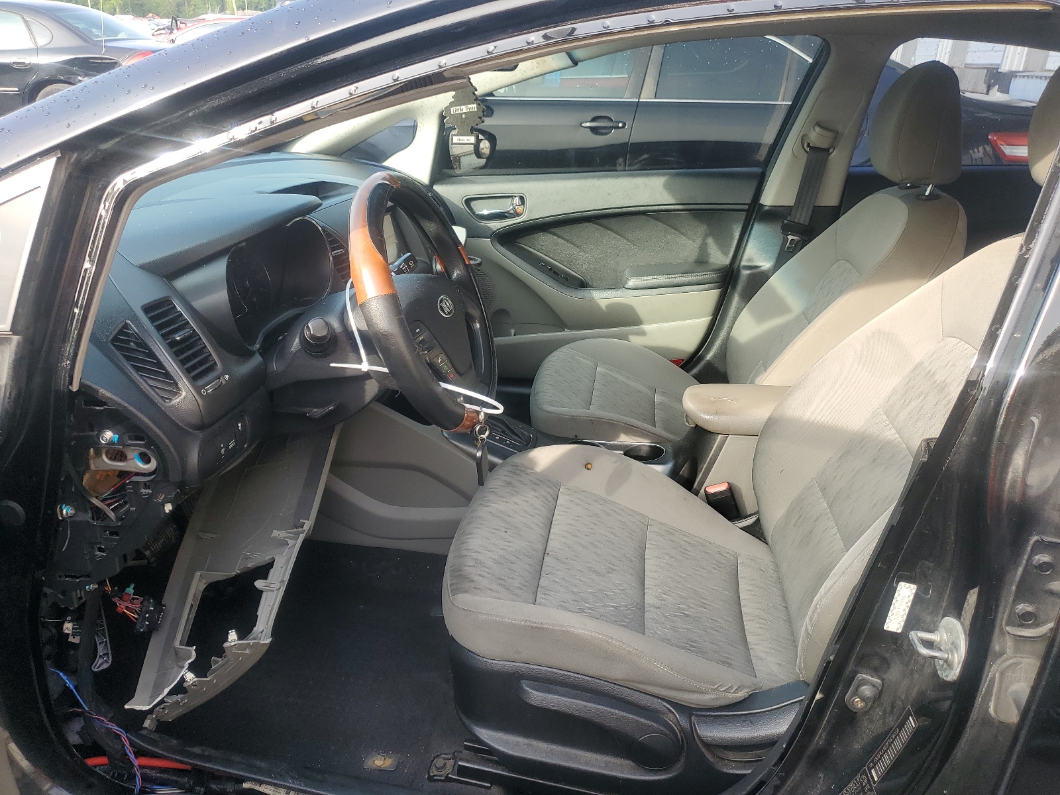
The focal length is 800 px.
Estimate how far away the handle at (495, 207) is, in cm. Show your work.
Endpoints: (465, 206), (525, 202)
Physical size ≈ 15.8 cm
Apparent size = √((525 − 465)² + (206 − 202)²) = 60 px
Distance = focal length × physical size ÷ apparent size = 800 × 15.8 ÷ 60 = 210.7 cm
